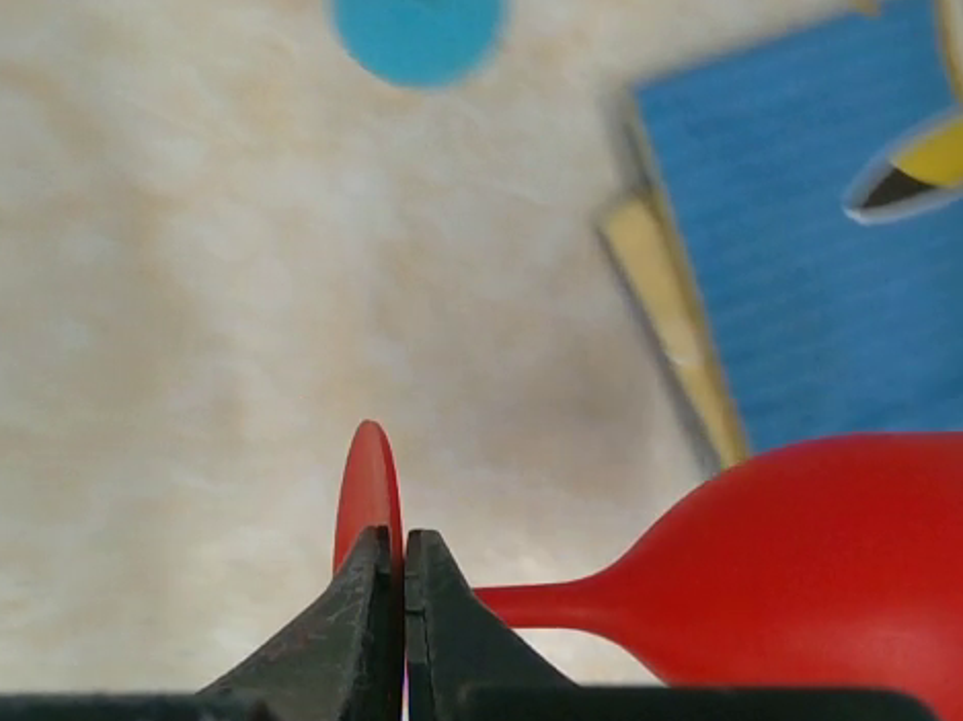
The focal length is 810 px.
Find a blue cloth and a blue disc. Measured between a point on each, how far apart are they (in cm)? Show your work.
Blue cloth: pixel (939, 319), depth ~ 35.0 cm
Blue disc: pixel (417, 11), depth ~ 33.3 cm
Offset across the image ~ 26.2 cm
Depth offset = 35.0 - 33.3 = 1.7 cm
Total distance = sqrt(offset across the image**2 + depth offset**2) = sqrt(26.2**2 + 1.7**2) = 26.3 cm
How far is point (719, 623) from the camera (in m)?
0.16
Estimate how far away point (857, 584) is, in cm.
15.6
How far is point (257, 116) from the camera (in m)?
0.33
